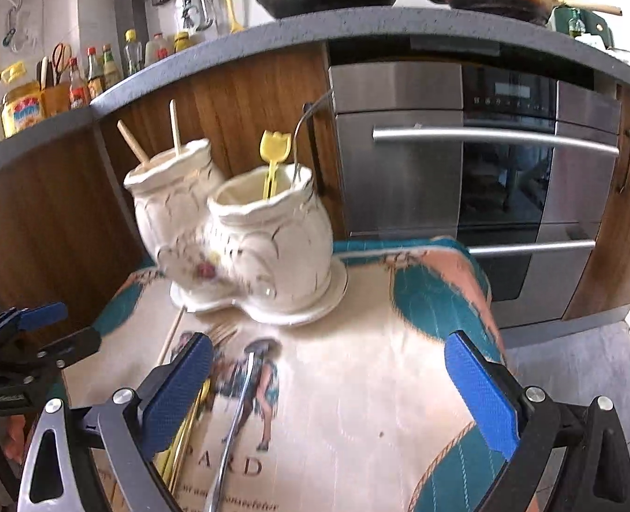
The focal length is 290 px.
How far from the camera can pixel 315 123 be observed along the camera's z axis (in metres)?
0.402

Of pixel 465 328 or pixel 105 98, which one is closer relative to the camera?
pixel 465 328

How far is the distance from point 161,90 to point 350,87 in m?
0.319

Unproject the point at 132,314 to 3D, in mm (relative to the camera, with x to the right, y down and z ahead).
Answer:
(-218, 69, 286)

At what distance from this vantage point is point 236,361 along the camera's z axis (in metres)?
0.221

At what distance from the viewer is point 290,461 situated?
145 millimetres

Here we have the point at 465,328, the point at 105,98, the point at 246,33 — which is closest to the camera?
the point at 465,328

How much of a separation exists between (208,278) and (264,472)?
160mm

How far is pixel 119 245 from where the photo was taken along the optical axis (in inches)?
20.43

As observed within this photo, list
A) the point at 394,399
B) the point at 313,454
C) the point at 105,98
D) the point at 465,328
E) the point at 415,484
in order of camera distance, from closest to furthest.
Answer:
1. the point at 415,484
2. the point at 313,454
3. the point at 394,399
4. the point at 465,328
5. the point at 105,98

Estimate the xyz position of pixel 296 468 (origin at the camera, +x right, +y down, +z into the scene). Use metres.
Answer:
(-0.013, 0.131, 0.140)

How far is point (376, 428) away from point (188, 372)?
0.419 ft

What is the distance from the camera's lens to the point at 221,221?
0.189 metres

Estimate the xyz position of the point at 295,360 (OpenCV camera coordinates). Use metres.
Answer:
(-0.016, 0.081, 0.213)

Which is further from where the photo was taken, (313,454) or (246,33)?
(246,33)

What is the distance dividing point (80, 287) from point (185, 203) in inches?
16.02

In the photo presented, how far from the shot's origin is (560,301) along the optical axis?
1.769 feet

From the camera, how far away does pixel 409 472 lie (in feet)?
0.408

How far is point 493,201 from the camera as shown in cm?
43.5

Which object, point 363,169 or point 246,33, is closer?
point 246,33

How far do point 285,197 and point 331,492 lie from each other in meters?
0.184

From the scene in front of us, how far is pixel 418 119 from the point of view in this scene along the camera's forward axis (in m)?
0.380

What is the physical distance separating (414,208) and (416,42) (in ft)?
1.031
